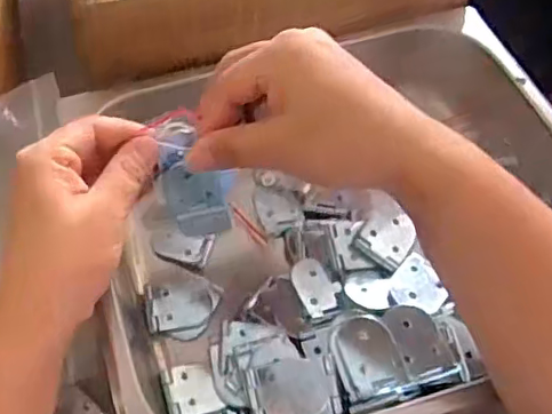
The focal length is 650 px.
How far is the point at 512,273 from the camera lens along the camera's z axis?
0.322m

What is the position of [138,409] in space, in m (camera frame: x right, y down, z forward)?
(-0.072, 0.104, 0.338)

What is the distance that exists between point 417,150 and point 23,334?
0.203 metres

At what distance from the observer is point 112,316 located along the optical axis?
1.173 feet

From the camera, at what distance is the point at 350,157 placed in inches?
12.58

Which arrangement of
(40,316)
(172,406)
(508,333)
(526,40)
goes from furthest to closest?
(526,40)
(172,406)
(508,333)
(40,316)

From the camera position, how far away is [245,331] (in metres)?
0.411

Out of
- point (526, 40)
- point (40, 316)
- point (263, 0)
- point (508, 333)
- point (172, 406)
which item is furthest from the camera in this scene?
point (526, 40)

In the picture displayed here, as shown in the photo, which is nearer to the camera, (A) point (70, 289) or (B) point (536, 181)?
(A) point (70, 289)

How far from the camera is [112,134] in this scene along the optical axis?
33.6cm

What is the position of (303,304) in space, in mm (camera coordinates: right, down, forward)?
(15, 60, 423)

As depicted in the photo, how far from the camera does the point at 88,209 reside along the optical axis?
309 millimetres

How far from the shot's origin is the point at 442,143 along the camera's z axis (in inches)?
12.05

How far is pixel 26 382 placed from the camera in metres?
0.304

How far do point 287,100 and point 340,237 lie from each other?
0.146 meters

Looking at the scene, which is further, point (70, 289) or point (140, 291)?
point (140, 291)

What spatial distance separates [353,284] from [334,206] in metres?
0.066

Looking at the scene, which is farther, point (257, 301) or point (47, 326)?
point (257, 301)

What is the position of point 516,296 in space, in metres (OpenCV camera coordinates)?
(0.107, 0.040, 0.327)

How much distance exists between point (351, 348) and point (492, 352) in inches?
3.03

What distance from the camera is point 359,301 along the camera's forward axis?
0.419 m

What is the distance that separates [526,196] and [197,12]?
0.770ft

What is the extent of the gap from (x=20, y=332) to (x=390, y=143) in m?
0.196
